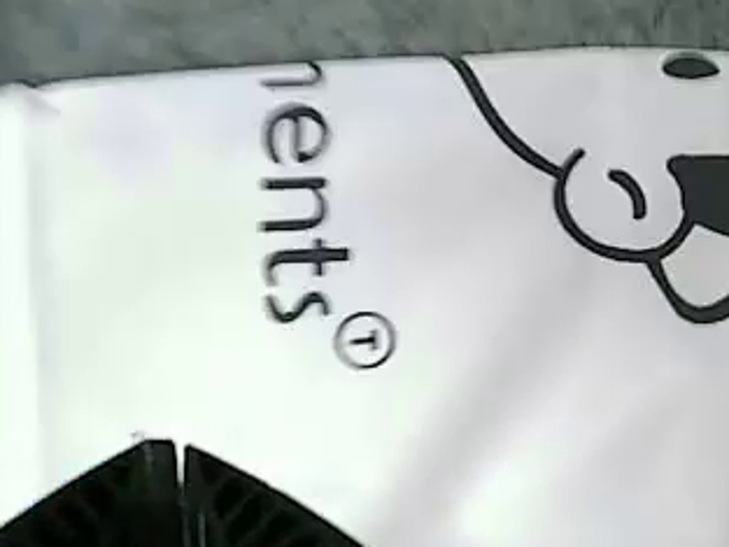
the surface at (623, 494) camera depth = 8.7 inches.
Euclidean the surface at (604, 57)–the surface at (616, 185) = 1.0 inches.
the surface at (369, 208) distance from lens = 8.6 inches.
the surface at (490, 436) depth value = 8.6 inches.
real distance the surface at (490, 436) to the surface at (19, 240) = 4.1 inches.
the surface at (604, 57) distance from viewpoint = 8.8 inches.
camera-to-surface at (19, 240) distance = 8.3 inches.
